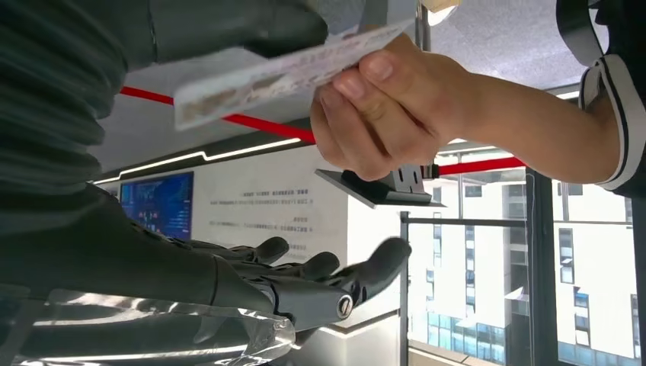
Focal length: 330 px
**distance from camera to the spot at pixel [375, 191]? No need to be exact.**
114 cm

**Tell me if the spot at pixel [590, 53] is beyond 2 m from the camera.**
no

